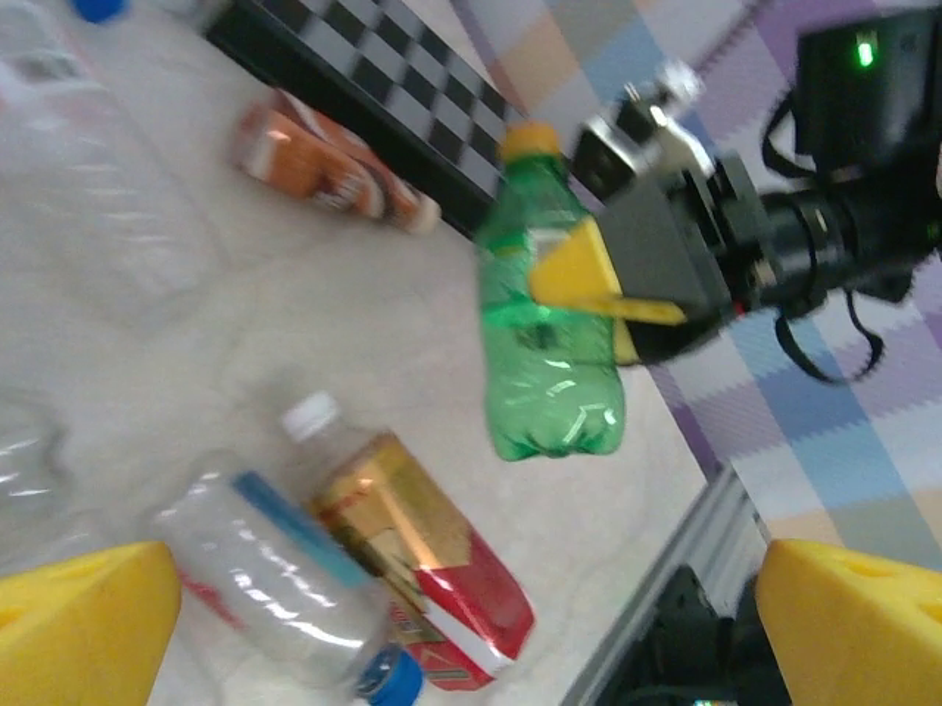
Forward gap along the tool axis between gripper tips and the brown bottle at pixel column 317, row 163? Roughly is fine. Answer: 33 centimeters
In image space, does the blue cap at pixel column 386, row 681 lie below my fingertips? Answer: Yes
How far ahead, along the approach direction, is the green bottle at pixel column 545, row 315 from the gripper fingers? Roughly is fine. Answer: 17 centimeters
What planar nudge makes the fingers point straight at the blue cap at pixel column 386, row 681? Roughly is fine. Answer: Left 4 centimeters; down 20 centimeters
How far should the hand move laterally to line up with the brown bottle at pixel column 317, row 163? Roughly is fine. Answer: Left 10 centimeters
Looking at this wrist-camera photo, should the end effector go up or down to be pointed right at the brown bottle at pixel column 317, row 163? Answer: Up
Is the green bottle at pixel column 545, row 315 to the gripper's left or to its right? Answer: Right
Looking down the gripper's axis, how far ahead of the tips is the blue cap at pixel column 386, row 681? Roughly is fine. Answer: 12 centimeters
